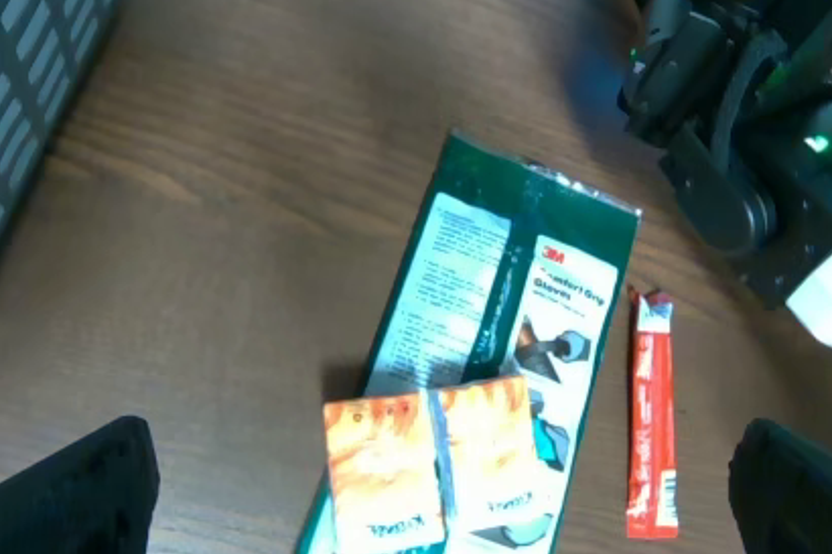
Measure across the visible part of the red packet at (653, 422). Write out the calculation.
Actual span ~ 14.9 cm
Opposite edges: (653, 293), (653, 538)
Span in pixels = 538 - 293 = 245 px
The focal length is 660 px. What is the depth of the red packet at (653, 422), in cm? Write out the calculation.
Distance from the camera = focal length * actual span / span in pixels = 660 * 14.9 / 245 = 40.1 cm
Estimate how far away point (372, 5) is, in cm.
45.1
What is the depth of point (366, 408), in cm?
33.9
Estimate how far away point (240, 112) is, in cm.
40.6
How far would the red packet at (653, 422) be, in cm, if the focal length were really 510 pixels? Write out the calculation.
Distance from the camera = focal length * actual span / span in pixels = 510 * 14.9 / 245 = 31.0 cm
